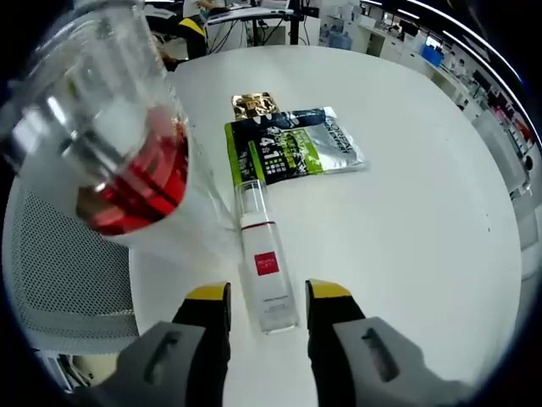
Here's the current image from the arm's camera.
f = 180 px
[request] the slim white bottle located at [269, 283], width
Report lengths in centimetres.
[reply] 2.7
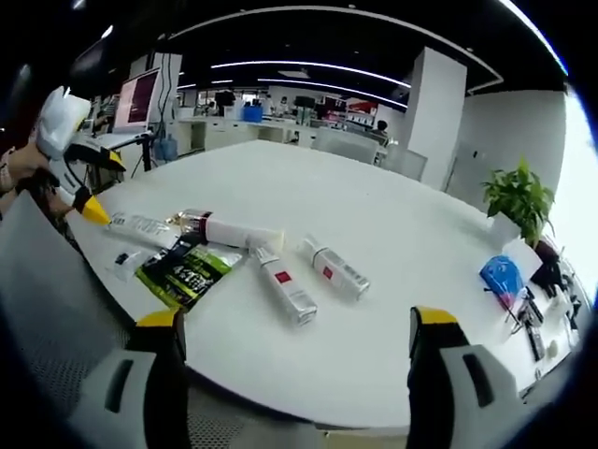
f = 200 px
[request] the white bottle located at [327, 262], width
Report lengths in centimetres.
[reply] 3.4
